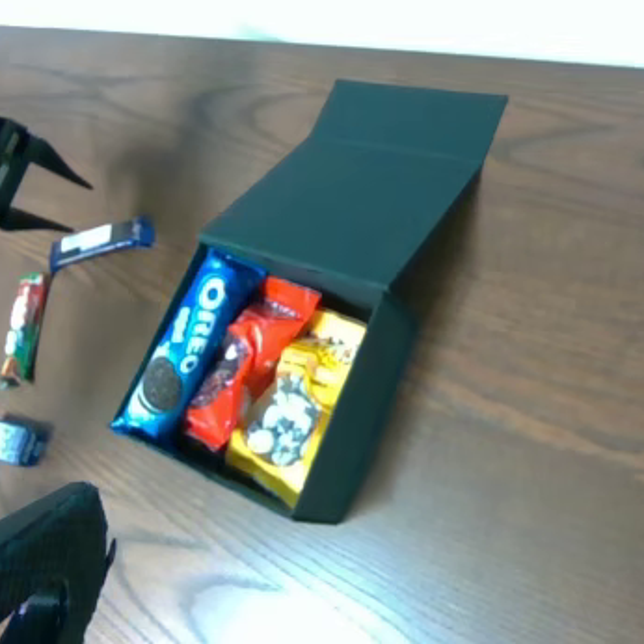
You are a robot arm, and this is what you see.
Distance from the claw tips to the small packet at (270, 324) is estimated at 434 mm.
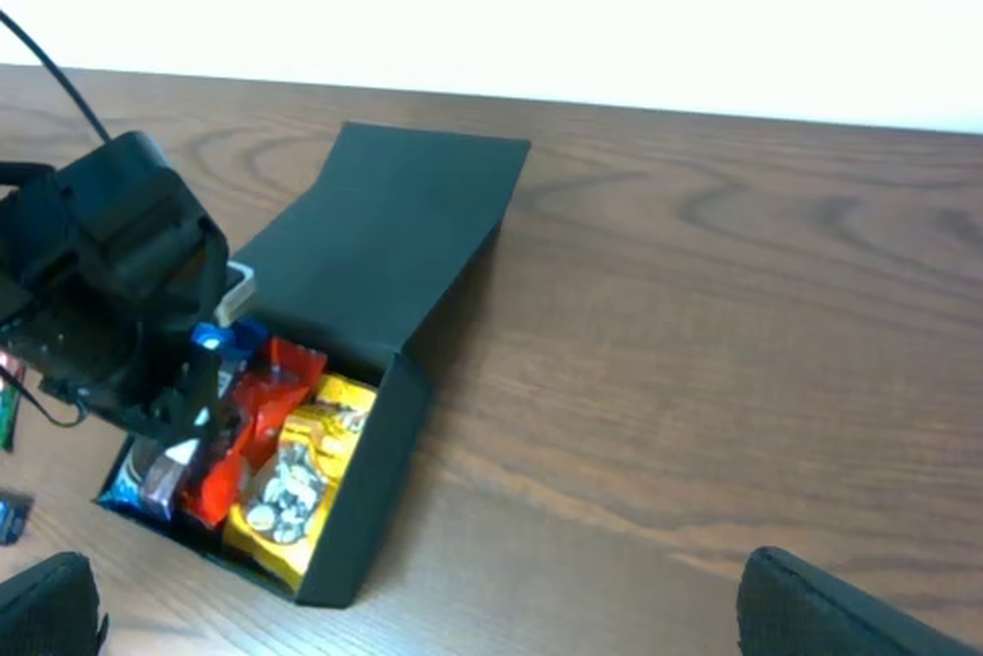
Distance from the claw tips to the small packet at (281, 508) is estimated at 404 mm.
